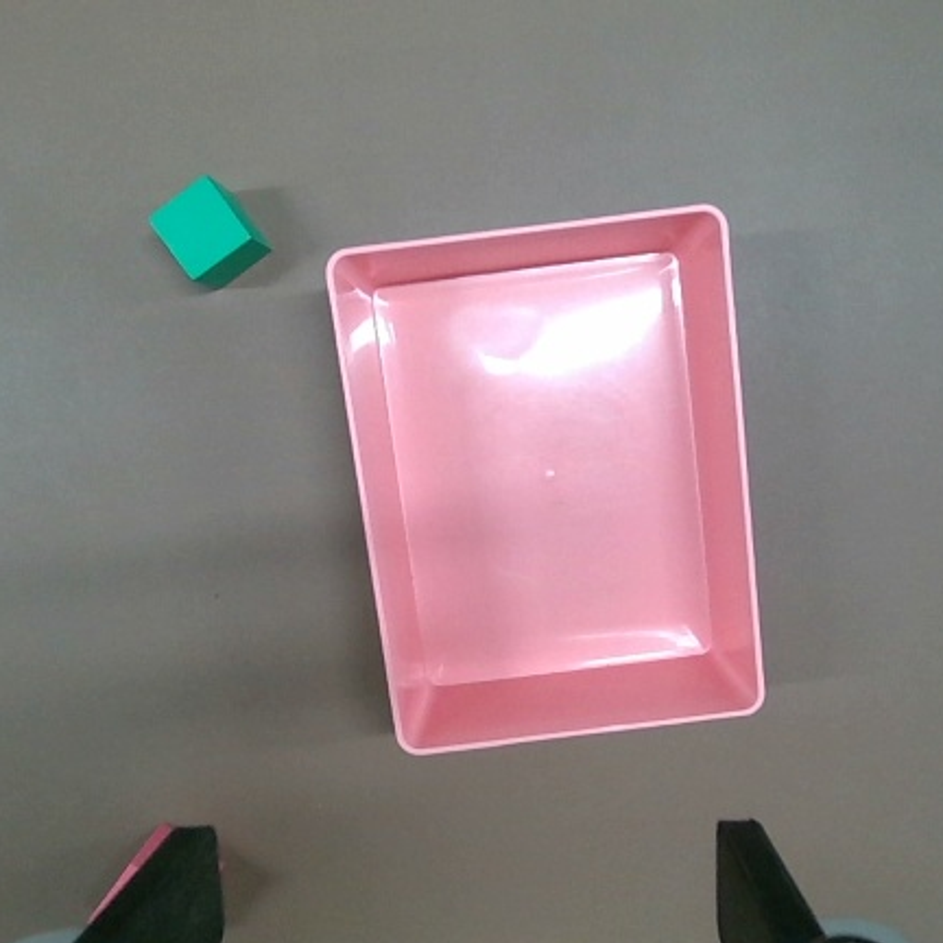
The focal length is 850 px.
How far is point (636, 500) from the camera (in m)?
0.623
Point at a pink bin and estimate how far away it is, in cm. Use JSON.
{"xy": [546, 409], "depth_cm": 61.2}
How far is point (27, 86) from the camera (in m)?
0.573
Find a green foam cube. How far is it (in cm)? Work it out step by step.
Pixel: (201, 223)
Edges: (179, 195), (240, 274)
Span in pixels = √((240 - 179)² + (274 - 195)²) = 100 px
Real span ≈ 6.2 cm
Distance = focal length · real span / span in pixels = 850 · 6.2 / 100 = 52.7 cm
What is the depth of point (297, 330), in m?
0.602
